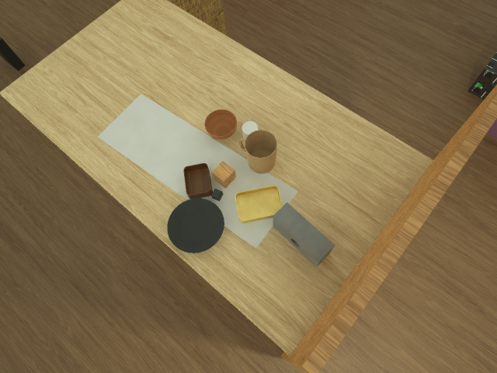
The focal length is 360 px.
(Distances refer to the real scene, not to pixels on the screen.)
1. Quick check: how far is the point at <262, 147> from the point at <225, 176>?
16.2 cm
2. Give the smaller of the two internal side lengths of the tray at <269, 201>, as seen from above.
8.7 cm
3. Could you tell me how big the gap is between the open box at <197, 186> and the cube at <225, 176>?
1.0 cm
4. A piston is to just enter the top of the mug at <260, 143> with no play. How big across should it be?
9.1 cm
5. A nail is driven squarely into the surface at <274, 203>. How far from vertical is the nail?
0°
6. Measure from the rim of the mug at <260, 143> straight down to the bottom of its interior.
10.2 cm
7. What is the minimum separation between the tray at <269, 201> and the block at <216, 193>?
4.0 cm
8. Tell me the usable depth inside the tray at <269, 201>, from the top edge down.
1.8 cm
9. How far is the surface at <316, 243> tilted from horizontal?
0°
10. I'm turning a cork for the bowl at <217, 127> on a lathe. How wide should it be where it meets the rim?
10.0 cm
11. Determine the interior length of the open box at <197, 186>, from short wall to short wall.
9.6 cm
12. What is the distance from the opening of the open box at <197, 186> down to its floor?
3.0 cm
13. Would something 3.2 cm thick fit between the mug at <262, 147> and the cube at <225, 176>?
yes
